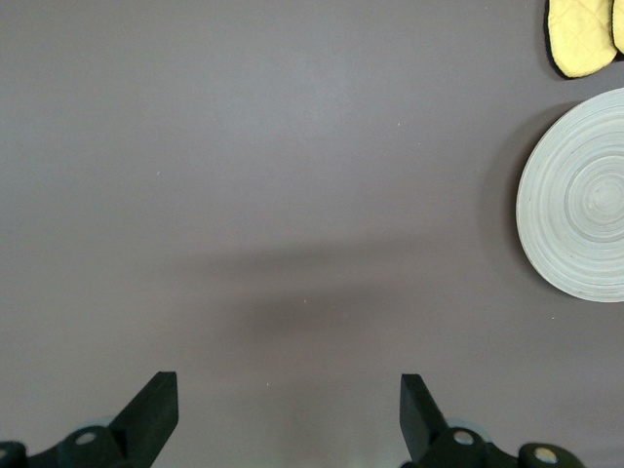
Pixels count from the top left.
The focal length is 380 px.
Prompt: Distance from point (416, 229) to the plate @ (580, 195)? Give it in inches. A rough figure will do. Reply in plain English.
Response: A string stretched from the plate @ (580, 195) to point (416, 229) would measure 9 in.

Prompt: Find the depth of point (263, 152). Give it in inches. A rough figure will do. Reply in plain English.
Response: Along the camera's viewing axis, point (263, 152) is 21 in out.

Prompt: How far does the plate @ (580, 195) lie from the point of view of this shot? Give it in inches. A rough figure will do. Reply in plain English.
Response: Seen from the camera, the plate @ (580, 195) lies at a depth of 21 in.

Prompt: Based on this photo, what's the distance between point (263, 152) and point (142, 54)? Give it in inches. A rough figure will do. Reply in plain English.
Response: Point (263, 152) and point (142, 54) sit about 8 in from each other.

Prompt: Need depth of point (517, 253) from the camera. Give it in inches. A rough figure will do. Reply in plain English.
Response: From the viewpoint of this photo, point (517, 253) is 22 in away.

